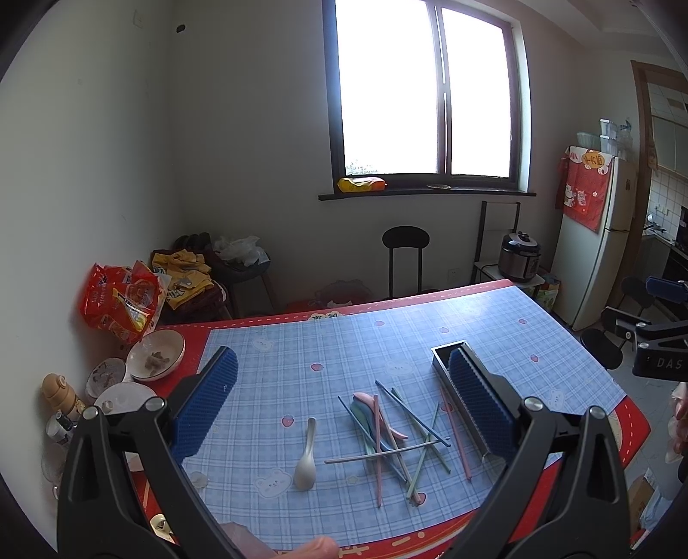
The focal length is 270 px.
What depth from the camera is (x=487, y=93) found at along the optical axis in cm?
130.5

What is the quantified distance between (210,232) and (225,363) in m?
1.41

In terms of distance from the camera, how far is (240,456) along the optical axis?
0.39 m

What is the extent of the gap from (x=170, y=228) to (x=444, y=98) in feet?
5.61

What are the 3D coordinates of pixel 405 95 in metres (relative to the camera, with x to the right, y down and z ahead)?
(0.353, -1.057, 1.263)

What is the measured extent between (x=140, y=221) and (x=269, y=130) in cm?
75.4

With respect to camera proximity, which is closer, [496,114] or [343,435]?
[343,435]

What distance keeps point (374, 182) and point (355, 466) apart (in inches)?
50.57

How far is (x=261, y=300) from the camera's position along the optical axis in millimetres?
1483

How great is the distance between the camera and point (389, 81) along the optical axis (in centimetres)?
120.8

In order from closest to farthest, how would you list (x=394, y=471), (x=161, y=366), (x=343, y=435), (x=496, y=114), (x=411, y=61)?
1. (x=394, y=471)
2. (x=343, y=435)
3. (x=161, y=366)
4. (x=411, y=61)
5. (x=496, y=114)

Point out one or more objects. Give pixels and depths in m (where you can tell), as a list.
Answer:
- fridge [598, 241]
- white spoon [306, 456]: 0.383 m
- blue checked table mat [323, 344]: 0.666 m
- red snack bag [123, 301]: 0.531 m
- cooker [519, 256]: 1.330 m

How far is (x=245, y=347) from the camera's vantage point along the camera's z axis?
0.66m

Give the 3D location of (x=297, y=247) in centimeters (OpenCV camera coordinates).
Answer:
(-25.7, -15.8, 143.0)

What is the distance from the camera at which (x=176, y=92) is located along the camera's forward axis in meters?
0.92

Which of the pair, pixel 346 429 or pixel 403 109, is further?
pixel 403 109

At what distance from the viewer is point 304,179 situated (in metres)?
1.29

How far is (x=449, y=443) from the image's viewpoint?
0.37m
